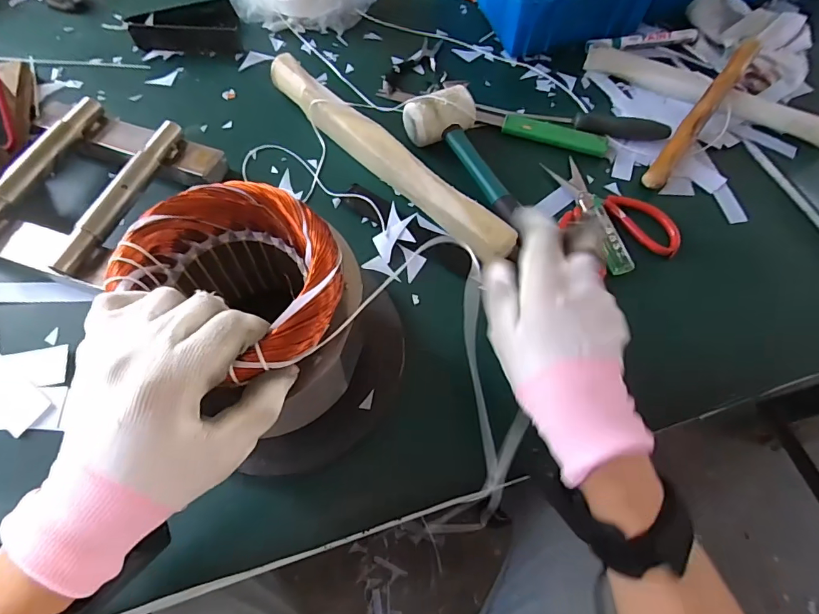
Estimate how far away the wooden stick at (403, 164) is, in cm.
45.8
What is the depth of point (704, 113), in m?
0.49
